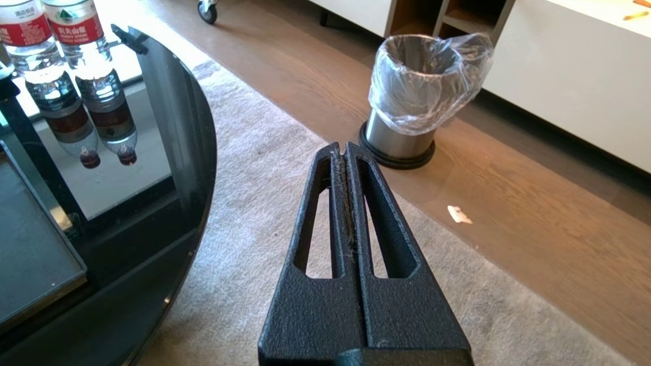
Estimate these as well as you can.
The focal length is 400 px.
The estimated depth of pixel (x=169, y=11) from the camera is 1680 millimeters.
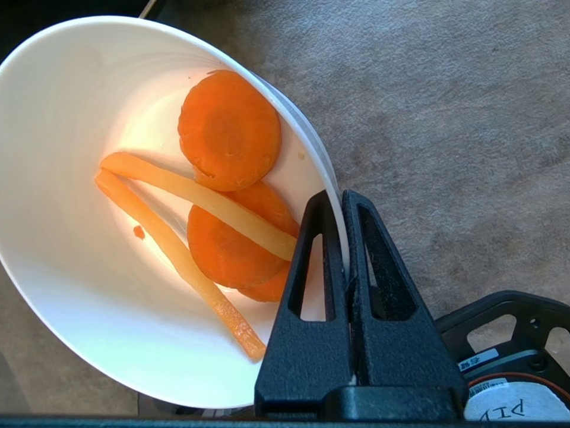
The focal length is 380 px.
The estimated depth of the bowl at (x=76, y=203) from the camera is 151 millimeters.
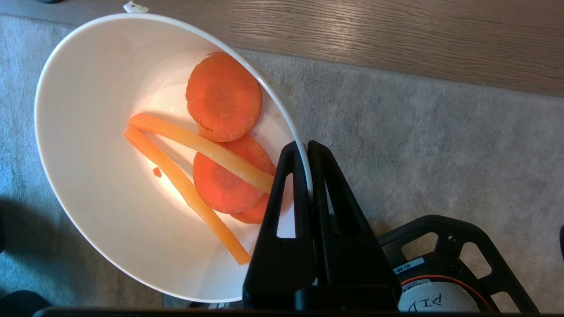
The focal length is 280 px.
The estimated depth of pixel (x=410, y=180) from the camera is 756 millimeters.
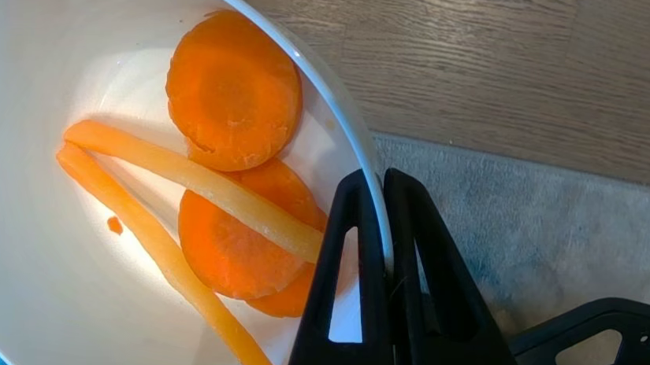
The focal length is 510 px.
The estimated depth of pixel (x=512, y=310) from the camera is 771 millimeters.
